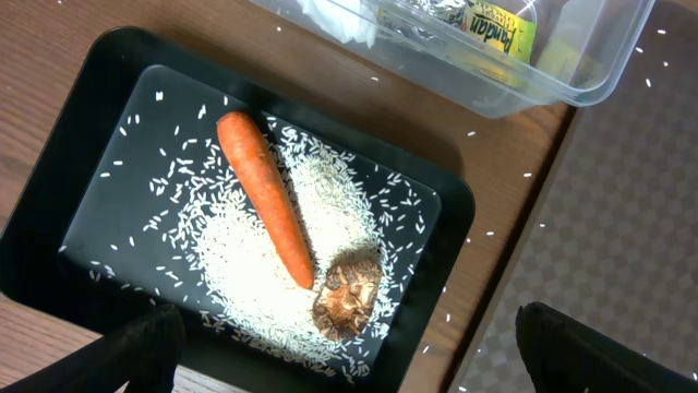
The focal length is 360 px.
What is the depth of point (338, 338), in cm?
25.5
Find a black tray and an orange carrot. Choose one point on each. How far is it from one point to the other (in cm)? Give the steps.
Black tray: at (69, 195), depth ≈ 24.6 cm
Orange carrot: at (243, 145), depth ≈ 23.8 cm
Difference in the image plane ≈ 13.0 cm
Depth difference = 24.6 - 23.8 = 0.8 cm
Distance = √(difference in the image plane² + depth difference²) = √(13.0² + 0.8²) = 13.0 cm
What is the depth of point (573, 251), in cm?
28.8
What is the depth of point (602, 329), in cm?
29.1
